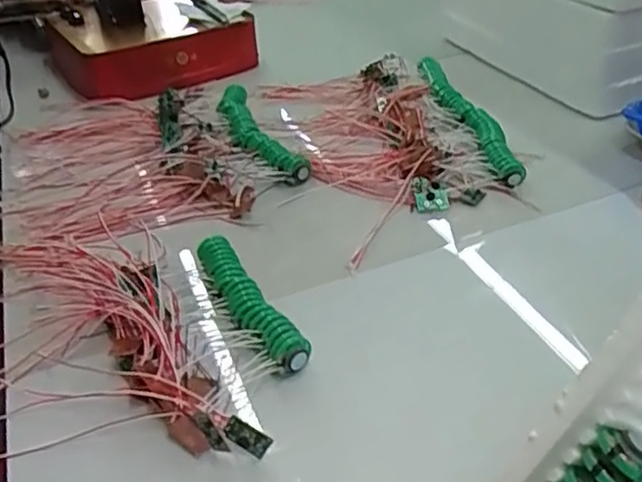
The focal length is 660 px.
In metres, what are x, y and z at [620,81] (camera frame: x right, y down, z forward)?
(0.325, -0.173, 0.692)

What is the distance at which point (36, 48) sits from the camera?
1069 millimetres

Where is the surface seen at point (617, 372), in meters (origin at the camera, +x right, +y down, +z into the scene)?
(0.113, 0.050, 0.246)

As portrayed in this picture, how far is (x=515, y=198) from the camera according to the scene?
610 millimetres

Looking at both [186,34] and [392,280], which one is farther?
[186,34]

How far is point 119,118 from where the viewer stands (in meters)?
0.80

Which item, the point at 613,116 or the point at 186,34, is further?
the point at 186,34

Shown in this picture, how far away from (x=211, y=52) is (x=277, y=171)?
0.987 ft

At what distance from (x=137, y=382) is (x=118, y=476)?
0.06 m

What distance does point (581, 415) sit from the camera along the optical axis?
0.25 meters

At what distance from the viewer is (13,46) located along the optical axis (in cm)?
103.3

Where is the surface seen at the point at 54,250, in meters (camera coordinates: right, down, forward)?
(-0.223, 0.008, 0.575)

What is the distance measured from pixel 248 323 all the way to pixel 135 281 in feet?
0.31

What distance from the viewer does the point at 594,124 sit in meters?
0.73

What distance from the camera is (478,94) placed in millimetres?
861

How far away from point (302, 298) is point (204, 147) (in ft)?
0.83

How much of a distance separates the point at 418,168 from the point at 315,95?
272 mm

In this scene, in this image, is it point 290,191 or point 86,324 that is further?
point 290,191

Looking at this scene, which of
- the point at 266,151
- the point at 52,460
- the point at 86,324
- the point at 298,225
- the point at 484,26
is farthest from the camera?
the point at 484,26

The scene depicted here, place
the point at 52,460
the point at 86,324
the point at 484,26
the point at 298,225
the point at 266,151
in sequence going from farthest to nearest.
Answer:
the point at 484,26 > the point at 266,151 > the point at 298,225 > the point at 86,324 > the point at 52,460

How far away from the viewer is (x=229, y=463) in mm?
406

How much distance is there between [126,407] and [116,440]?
0.02 m

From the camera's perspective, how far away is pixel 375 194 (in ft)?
2.05
